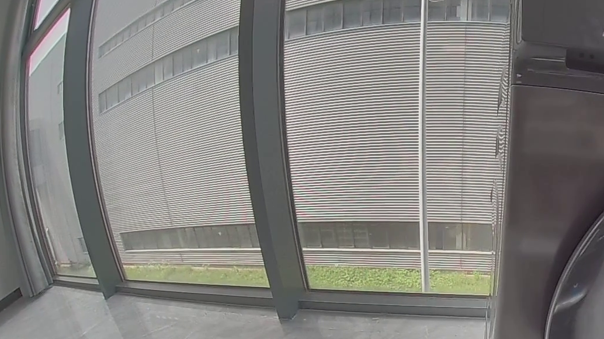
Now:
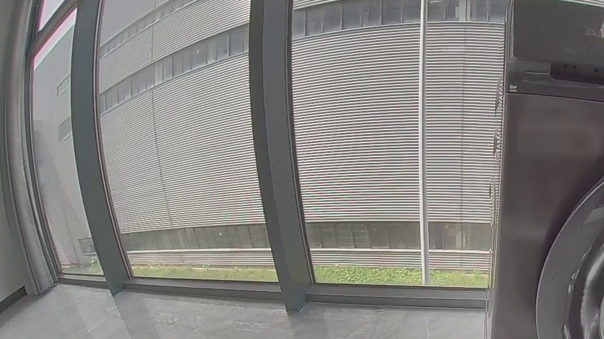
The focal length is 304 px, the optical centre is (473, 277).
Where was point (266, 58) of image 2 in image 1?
[256, 57]
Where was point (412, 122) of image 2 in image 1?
[410, 122]
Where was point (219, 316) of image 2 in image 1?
[212, 322]
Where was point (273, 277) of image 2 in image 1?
[266, 282]
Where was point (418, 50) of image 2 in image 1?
[418, 50]
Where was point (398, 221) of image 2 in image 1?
[397, 221]
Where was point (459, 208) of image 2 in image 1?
[459, 210]
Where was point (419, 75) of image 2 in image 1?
[418, 75]
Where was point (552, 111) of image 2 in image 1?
[566, 107]
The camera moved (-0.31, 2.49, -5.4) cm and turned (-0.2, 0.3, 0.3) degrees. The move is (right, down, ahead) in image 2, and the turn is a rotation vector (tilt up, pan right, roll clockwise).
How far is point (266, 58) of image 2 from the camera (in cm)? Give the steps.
In image 1: (256, 57)
Lens distortion: too large to triangulate
Estimated depth ≈ 78.0 cm
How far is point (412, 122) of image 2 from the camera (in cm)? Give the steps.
In image 1: (410, 122)
Lens distortion: too large to triangulate
Estimated depth ≈ 102.6 cm
